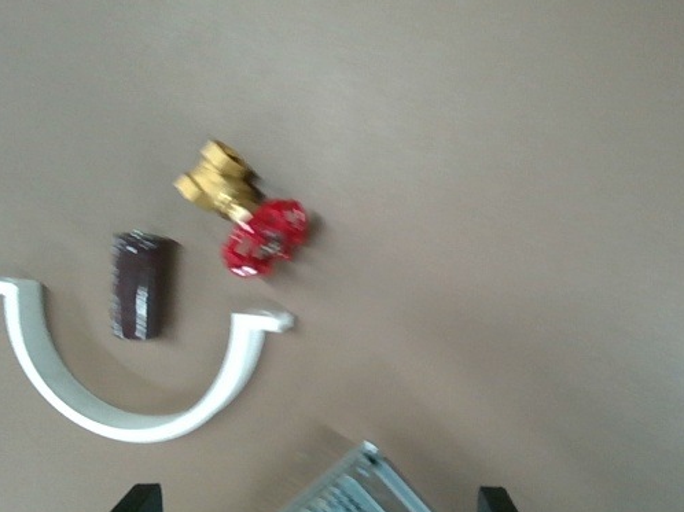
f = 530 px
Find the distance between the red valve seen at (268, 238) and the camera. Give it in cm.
approximately 27.6 cm
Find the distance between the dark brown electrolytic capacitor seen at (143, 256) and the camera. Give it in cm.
approximately 30.8 cm
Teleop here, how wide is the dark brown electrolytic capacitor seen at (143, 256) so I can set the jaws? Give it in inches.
approximately 1.3 in
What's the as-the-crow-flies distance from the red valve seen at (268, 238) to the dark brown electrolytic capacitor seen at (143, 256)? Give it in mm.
approximately 84 mm
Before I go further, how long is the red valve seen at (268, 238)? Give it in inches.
approximately 2.0 in
